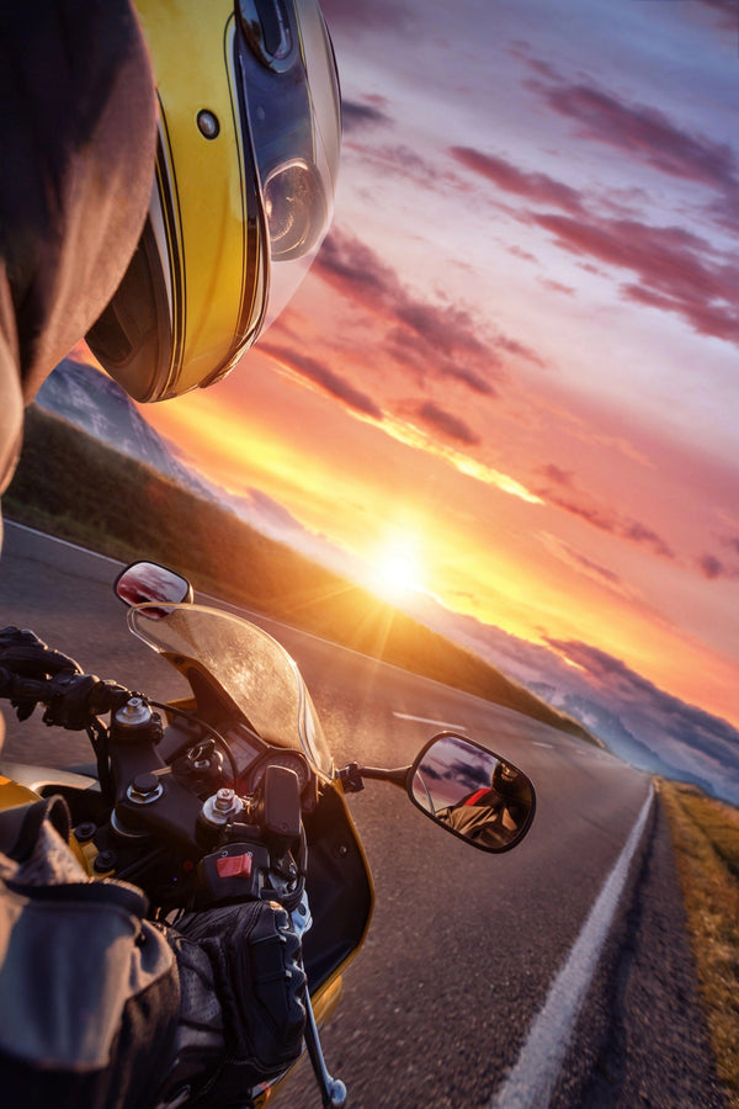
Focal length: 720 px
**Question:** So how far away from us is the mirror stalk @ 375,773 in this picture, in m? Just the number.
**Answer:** 0.861

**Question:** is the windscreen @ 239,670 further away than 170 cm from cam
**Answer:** Nope.

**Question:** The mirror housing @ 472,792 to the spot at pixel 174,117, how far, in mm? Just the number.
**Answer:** 790

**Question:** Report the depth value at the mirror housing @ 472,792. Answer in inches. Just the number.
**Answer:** 34.5

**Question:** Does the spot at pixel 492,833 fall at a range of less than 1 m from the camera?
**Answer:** Yep.

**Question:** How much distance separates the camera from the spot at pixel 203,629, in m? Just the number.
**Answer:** 0.869

